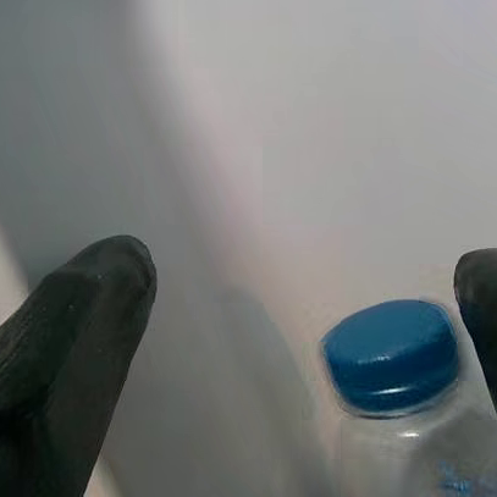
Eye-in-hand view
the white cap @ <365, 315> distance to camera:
No white cap visible
blue cap position in the image:
<392, 354>
